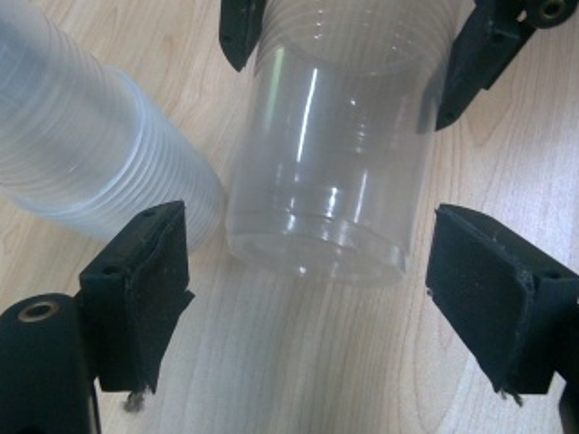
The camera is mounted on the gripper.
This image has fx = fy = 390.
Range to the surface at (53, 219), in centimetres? 15.6 cm or so.
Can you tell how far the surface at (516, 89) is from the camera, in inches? 8.7 in or so.
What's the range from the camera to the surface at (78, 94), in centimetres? About 12.9 cm.
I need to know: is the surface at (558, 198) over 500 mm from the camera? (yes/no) No.
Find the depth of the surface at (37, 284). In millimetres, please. The depth is 248 mm.
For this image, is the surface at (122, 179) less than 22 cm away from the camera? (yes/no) Yes.
